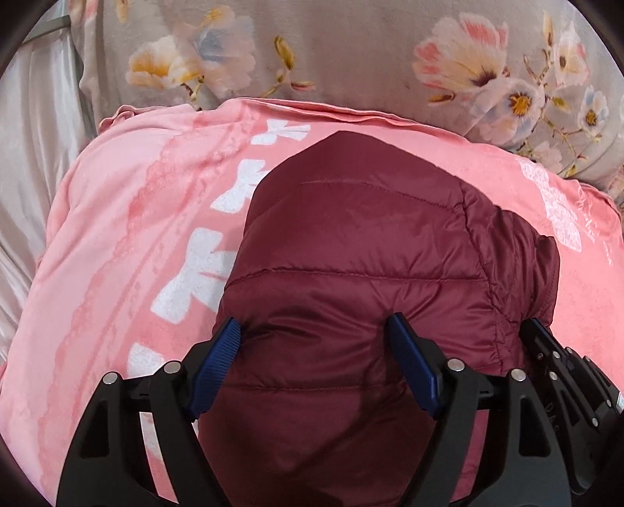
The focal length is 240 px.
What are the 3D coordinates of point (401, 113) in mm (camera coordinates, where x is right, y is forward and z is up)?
(175, 388, 274)

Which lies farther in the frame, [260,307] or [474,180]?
[474,180]

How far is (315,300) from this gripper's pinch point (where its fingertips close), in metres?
0.024

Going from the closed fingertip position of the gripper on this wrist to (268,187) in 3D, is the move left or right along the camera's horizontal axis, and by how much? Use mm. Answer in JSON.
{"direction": "left", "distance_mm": 31}

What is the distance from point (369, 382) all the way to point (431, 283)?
0.062m

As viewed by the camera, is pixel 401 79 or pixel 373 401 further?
pixel 401 79

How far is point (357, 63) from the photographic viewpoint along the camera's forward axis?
0.304 meters

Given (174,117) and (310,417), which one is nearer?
(310,417)

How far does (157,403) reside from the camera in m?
0.049

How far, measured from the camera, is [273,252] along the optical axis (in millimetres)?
127

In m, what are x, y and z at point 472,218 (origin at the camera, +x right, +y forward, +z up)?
(0.116, 0.144, 0.025)

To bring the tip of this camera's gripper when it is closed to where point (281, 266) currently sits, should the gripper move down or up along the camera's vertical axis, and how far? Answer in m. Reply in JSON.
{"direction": "up", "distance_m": 0.028}

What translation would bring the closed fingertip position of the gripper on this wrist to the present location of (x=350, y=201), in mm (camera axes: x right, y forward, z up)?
(23, 4, 65)

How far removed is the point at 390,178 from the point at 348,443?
6.00 inches

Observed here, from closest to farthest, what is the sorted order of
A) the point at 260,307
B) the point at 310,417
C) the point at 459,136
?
the point at 310,417 < the point at 260,307 < the point at 459,136

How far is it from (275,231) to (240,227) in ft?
0.477

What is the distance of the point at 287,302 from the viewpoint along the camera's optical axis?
11.2 centimetres

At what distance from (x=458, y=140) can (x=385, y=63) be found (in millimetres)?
230

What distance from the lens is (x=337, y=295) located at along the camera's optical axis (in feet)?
0.365

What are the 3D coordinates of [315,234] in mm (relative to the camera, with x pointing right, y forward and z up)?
(2, 126, 10)

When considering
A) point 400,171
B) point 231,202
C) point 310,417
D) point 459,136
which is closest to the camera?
point 310,417

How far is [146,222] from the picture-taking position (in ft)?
0.894

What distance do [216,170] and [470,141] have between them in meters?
0.527

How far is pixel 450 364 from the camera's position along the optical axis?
6.7 centimetres

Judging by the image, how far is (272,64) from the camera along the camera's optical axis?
32.7cm

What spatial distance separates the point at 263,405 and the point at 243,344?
0.106 ft

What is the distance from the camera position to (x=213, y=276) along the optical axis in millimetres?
223
